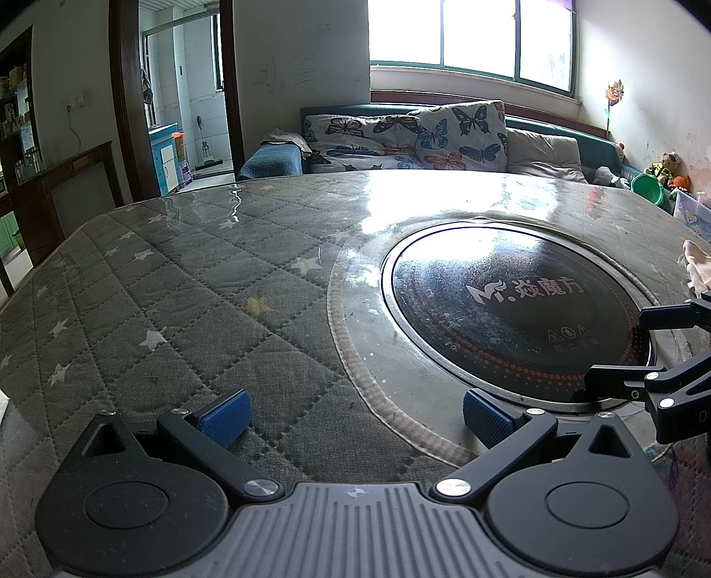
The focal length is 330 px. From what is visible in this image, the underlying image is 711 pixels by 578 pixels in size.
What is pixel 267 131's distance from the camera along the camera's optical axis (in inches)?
66.01

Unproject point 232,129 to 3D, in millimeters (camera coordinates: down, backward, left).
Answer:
(-1107, -1655, 761)

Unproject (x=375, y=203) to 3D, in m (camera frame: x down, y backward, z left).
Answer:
(-0.131, -0.378, -0.020)

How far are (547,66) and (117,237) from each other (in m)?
3.422

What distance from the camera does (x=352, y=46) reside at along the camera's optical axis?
4.775ft

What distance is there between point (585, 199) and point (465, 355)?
0.480 metres

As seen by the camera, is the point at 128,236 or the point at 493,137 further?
the point at 493,137

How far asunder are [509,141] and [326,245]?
1865 mm

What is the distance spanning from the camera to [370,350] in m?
0.193

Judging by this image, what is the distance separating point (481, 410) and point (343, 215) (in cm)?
27.8

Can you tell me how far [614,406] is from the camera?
148 mm

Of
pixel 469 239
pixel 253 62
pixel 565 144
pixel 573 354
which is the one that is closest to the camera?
pixel 573 354

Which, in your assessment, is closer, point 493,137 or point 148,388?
point 148,388

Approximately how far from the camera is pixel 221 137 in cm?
342.8

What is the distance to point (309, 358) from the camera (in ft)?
0.610

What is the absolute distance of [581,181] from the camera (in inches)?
60.99

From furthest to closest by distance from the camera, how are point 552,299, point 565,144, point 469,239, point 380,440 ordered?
point 565,144 → point 469,239 → point 552,299 → point 380,440

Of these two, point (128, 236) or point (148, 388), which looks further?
point (128, 236)

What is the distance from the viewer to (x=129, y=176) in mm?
1727

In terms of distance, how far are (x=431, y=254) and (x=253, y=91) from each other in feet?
6.232

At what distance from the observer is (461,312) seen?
0.219m

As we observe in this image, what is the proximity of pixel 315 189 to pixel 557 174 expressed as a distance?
176.5 cm

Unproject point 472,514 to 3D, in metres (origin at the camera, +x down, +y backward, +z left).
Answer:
(0.037, -0.051, -0.021)
